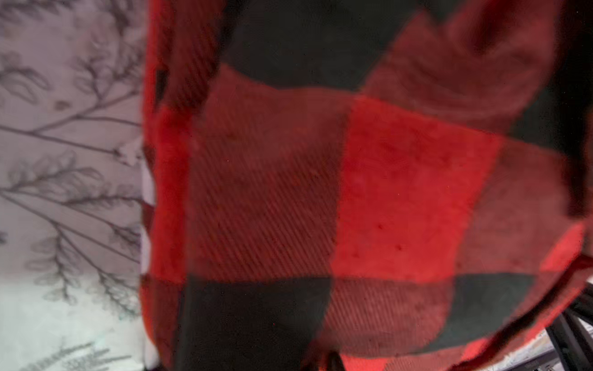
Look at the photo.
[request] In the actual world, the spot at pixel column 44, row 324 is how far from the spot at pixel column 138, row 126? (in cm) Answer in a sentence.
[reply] The segment joining the spot at pixel column 44, row 324 and the spot at pixel column 138, row 126 has a length of 6.1 cm.
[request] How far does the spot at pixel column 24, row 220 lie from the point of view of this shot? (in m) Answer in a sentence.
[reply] Seen from the camera, the spot at pixel column 24, row 220 lies at a depth of 0.074 m.
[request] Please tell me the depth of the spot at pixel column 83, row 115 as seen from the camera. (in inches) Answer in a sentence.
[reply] The spot at pixel column 83, row 115 lies at roughly 2.6 in from the camera.
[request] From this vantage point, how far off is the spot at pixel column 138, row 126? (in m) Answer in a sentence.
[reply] Measured from the camera, the spot at pixel column 138, row 126 is 0.070 m away.
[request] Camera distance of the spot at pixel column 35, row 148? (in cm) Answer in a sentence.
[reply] The spot at pixel column 35, row 148 is at a depth of 6.7 cm.
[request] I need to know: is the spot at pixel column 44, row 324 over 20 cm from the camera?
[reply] No.
